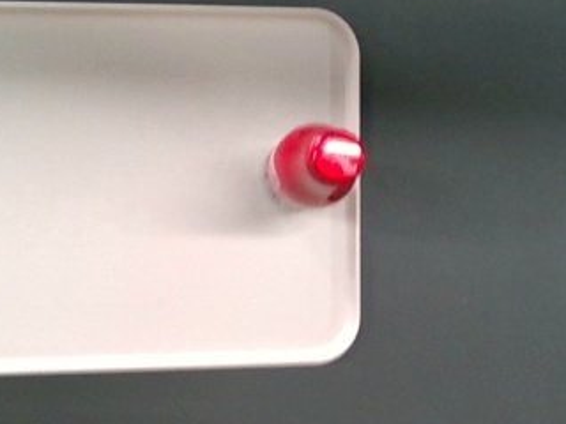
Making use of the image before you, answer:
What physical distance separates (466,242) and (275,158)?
177 mm

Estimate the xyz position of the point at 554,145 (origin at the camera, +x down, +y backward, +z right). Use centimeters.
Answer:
(-5.0, -53.1, 20.8)

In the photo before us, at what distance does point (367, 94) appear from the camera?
515mm

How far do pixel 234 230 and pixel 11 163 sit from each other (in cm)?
16.2

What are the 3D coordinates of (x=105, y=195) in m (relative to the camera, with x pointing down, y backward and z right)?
(-0.011, -0.486, -0.126)

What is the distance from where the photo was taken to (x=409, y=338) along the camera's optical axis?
51.0 centimetres

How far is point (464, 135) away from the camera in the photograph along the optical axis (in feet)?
1.715

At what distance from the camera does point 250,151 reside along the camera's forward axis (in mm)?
500

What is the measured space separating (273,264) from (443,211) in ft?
0.442

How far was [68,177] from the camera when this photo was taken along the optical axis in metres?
0.483

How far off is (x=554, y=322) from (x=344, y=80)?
0.811 feet

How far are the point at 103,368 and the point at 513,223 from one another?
1.068 ft

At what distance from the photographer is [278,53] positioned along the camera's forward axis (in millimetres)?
504

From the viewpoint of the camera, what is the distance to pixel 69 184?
48.3 centimetres

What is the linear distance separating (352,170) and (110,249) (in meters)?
0.195

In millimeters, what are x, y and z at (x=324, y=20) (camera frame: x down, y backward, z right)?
(-136, -505, 30)

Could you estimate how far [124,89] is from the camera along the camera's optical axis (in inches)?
19.38

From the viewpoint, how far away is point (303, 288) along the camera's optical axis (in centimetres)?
50.1
